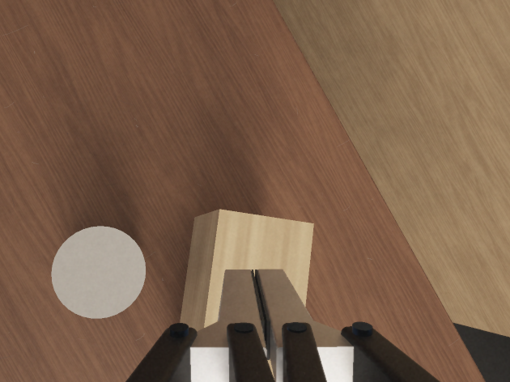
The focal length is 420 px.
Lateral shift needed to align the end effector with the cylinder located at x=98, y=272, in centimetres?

7.5 cm to the left

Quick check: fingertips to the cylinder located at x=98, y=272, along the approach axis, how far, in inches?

2.4 in

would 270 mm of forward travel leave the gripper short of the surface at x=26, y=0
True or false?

False

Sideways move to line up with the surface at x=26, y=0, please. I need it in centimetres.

14.8 cm to the left

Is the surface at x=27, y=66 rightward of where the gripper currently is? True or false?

False

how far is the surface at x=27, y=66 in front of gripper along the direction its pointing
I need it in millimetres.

149 mm

